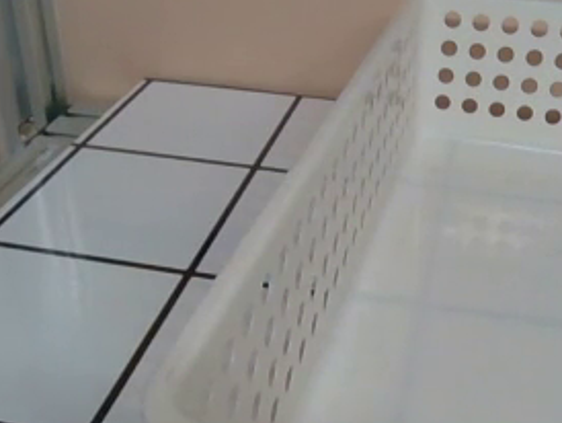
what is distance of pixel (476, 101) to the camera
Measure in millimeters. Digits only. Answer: 437
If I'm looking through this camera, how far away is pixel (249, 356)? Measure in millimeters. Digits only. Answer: 216
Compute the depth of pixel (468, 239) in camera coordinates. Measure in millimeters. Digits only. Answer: 365
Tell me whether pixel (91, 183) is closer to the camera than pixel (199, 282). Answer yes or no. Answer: No.
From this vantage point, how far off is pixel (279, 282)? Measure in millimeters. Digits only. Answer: 235
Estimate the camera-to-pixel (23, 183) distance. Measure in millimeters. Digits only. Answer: 422
